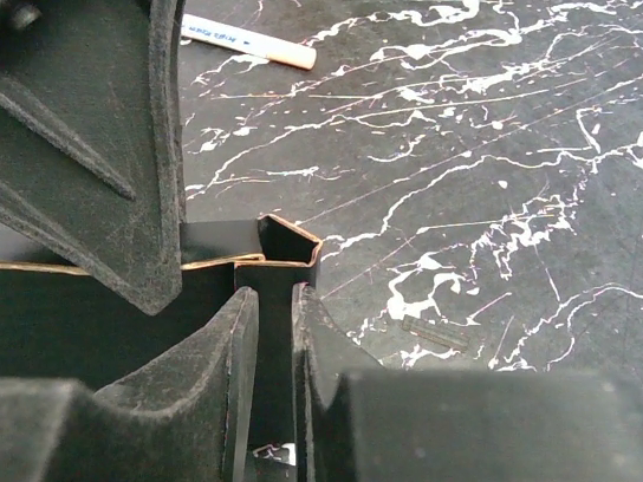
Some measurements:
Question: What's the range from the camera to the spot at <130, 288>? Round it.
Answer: 0.14 m.

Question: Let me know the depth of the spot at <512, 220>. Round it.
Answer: 0.27 m.

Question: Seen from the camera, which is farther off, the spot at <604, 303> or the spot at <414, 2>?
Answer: The spot at <414, 2>.

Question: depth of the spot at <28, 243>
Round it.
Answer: 0.15 m.

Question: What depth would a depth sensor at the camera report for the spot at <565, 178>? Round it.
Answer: 0.29 m.

